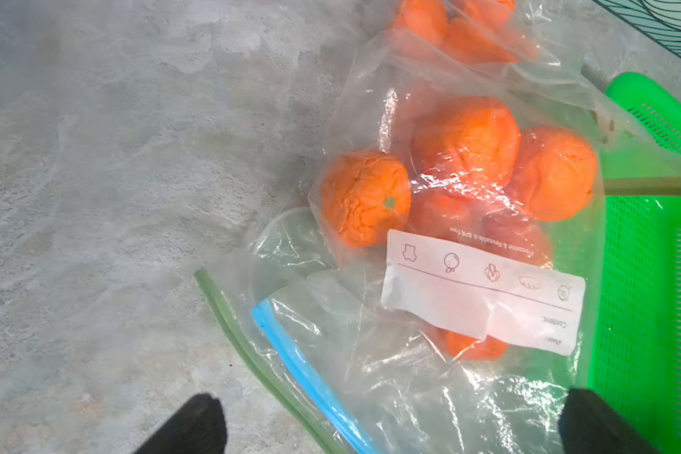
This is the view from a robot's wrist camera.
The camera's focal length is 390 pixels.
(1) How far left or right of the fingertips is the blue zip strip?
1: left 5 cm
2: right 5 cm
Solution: 1
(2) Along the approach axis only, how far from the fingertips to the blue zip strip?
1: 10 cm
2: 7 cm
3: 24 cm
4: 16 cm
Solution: 1
